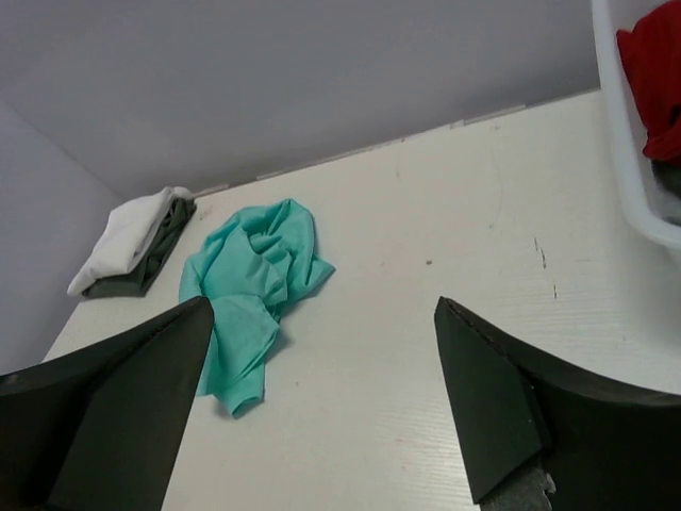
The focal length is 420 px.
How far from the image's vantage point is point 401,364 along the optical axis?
0.387 meters

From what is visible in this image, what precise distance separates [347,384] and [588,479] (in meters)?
0.353

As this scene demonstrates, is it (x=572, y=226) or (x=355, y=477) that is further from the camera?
(x=572, y=226)

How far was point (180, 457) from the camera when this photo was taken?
0.452 metres

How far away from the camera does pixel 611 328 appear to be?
31.6cm

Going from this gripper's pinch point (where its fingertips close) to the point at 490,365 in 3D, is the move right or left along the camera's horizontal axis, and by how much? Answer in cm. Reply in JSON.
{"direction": "right", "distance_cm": 4.2}

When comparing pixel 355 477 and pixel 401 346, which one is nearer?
pixel 355 477

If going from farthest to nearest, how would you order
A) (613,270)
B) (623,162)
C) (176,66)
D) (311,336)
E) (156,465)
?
(176,66), (311,336), (613,270), (623,162), (156,465)

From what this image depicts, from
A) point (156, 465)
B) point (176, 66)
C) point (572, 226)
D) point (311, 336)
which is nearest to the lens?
point (156, 465)

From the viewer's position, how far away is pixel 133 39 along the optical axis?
599 millimetres

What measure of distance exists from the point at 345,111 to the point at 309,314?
32.2 cm

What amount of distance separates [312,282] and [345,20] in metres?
0.326

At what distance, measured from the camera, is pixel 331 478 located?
0.355 meters

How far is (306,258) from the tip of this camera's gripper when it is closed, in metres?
0.364

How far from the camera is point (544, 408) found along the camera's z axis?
7.3 cm

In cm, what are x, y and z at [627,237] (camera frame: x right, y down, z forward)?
(24.3, -2.0, 35.0)

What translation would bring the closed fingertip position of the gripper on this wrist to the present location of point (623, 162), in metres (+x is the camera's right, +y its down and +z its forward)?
(0.195, -0.083, 0.126)

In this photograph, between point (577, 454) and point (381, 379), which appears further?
point (381, 379)

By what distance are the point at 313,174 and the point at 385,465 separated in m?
0.448

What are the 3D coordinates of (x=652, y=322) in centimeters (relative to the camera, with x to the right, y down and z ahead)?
(23.1, 4.4, 30.4)

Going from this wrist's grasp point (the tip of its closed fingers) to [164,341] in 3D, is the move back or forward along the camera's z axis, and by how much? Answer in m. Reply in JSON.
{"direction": "back", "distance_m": 0.040}

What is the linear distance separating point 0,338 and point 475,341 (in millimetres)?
908

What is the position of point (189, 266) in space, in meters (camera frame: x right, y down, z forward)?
(-0.187, 0.006, 0.516)

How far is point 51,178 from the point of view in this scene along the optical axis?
834 mm

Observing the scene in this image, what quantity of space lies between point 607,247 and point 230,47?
0.527 m

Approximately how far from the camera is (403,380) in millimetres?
376

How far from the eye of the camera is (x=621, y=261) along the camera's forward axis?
13.45 inches
